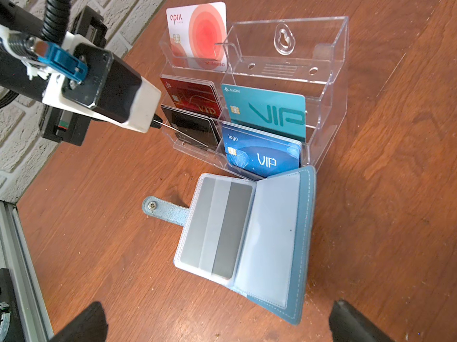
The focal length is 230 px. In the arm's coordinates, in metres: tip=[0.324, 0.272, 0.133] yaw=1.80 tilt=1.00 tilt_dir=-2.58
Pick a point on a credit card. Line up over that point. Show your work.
Credit card: pixel (270, 111)
Going straight down, the gripper lands at: (269, 307)
Gap right in the image ≈ 0.021 m
Gap up in the image ≈ 0.151 m
Image right, in the arm's axes = (cos(yaw), sin(yaw)) = (cos(1.80), sin(1.80)) = (-0.227, 0.974)
Image up, in the arm's axes = (-sin(yaw), cos(yaw)) = (-0.974, -0.227)
Move = gap right * image right + gap up * image up = 0.021 * (-0.227, 0.974) + 0.151 * (-0.974, -0.227) = (-0.152, -0.014) m
New position = tip + move = (0.324, 0.272) + (-0.152, -0.014) = (0.172, 0.258) m
Distance to move = sqrt((-0.152)^2 + (-0.014)^2) = 0.153 m
Lined up before moving (within 0.02 m)? 0.153 >= 0.02, so no
